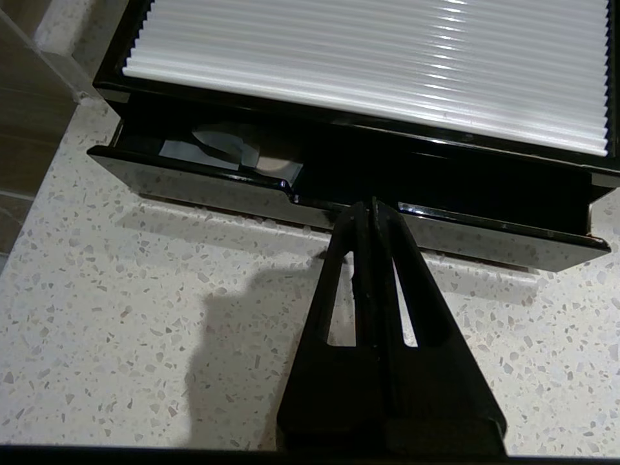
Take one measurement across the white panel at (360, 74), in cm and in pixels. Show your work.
True size ≈ 19.6 cm
Edge pixels: (124, 73), (605, 77)
Apparent size = √((605 − 124)² + (77 − 73)²) = 481 px
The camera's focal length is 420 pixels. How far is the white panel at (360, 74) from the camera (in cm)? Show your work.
Distance = focal length × true size ÷ apparent size = 420 × 19.6 ÷ 481 = 17.1 cm
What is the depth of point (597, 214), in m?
0.23
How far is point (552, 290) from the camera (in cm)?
21.2
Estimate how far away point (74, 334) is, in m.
0.20
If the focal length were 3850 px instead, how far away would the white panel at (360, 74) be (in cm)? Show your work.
Distance = focal length × true size ÷ apparent size = 3850 × 19.6 ÷ 481 = 156.9 cm
